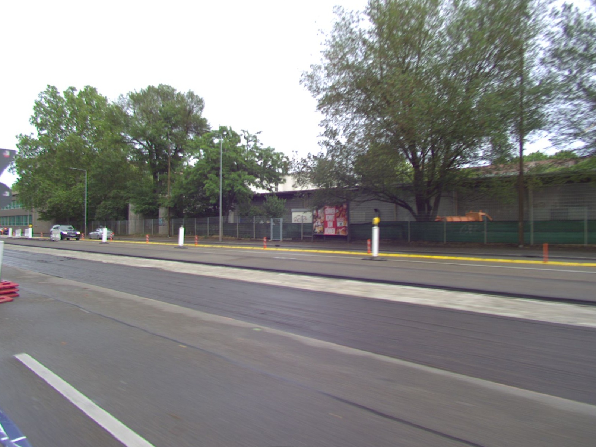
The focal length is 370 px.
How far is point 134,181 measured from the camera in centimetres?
6105

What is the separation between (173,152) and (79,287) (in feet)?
157

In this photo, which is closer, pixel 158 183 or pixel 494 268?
pixel 494 268

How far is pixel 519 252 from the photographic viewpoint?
20.9m

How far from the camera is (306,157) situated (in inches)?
1300

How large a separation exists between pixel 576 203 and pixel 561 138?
595 inches

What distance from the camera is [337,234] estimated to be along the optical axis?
102 ft

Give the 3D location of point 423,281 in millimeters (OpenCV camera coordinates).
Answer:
(3098, 1399, 9342)

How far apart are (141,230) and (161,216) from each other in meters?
7.73

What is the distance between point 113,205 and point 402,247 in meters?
47.6

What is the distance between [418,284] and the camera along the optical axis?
8.89 metres

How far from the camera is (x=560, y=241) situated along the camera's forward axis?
71.9 feet

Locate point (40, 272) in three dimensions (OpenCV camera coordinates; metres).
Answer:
(-9.54, 1.78, 13.38)

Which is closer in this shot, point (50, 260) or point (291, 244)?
point (50, 260)

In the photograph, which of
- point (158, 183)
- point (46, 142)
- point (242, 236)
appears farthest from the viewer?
point (46, 142)

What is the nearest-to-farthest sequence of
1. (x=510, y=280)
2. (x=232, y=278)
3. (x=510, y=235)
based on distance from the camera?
(x=510, y=280) < (x=232, y=278) < (x=510, y=235)

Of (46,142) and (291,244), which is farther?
(46,142)

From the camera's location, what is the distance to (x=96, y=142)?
217 feet

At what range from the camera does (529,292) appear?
7.66m

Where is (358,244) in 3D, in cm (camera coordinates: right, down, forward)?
(477, 161, 2984)

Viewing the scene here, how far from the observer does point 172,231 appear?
4705 centimetres

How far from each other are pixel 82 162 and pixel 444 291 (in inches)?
2625

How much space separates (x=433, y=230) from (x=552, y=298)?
1965cm
